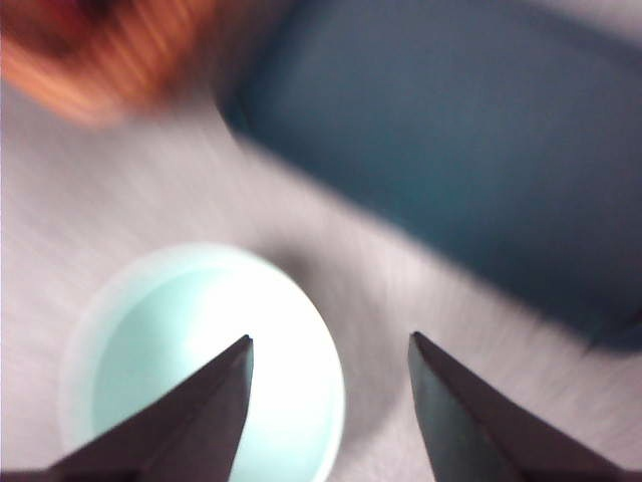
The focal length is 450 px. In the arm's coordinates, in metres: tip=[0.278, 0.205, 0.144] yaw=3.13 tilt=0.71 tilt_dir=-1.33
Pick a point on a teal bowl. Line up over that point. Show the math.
Teal bowl: pixel (188, 300)
Going straight down, the gripper lands at: (376, 367)
Gap right in the image ≈ -0.088 m
Gap up in the image ≈ 0.030 m
Image right, in the arm's axes = (cos(yaw), sin(yaw)) = (cos(3.13), sin(3.13)) = (-1.000, 0.012)
Image up, in the arm's axes = (-sin(yaw), cos(yaw)) = (-0.012, -1.000)
Move = gap right × image right + gap up × image up = -0.088 × (-1.000, 0.012) + 0.030 × (-0.012, -1.000) = (0.088, -0.031) m
New position = tip + move = (0.278, 0.205) + (0.088, -0.031) = (0.366, 0.174) m
Distance to move = √(0.088² + (-0.031)²) = 0.093 m
Lined up to begin with (within 0.02 m)? 0.093 ≥ 0.02, so no
